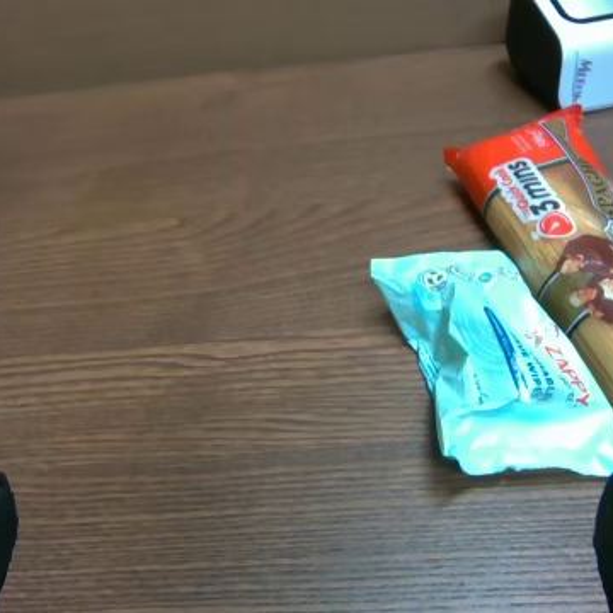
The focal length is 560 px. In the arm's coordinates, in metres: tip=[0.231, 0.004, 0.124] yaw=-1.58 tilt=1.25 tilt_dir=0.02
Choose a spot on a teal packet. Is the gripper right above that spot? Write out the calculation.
Teal packet: pixel (525, 414)
Where the gripper would land: below the image
Offset right in the image ≈ 0.090 m
Offset up in the image ≈ 0.092 m
Image right, in the arm's axes = (cos(yaw), sin(yaw)) = (cos(-1.58), sin(-1.58)) = (-0.009, -1.000)
Image up, in the arm's axes = (-sin(yaw), cos(yaw)) = (1.000, -0.009)
Move = offset right × image right + offset up × image up = 0.090 × (-0.009, -1.000) + 0.092 × (1.000, -0.009) = (0.091, -0.091) m
Goal = tip + move = (0.231, 0.004) + (0.091, -0.091) = (0.322, -0.087) m
Length of the move = √(0.091² + (-0.091)²) = 0.129 m
Lined up (within 0.02 m)? 0.129 ≥ 0.02, so no
